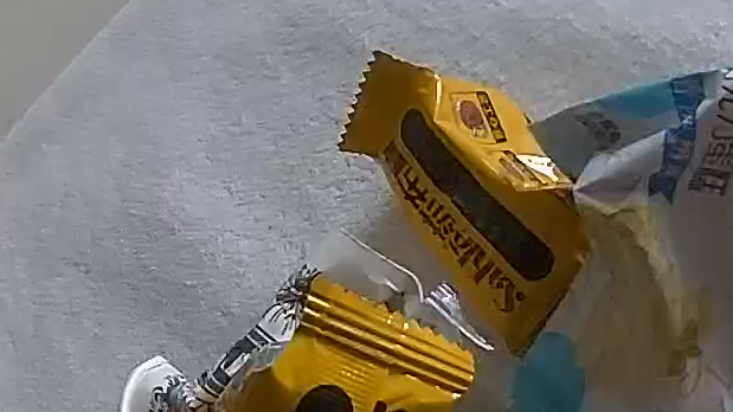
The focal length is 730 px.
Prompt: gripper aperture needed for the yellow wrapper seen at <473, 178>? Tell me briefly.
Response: About 3.5 centimeters.

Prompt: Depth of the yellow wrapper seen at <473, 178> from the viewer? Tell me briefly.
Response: About 15.5 centimeters from the camera.

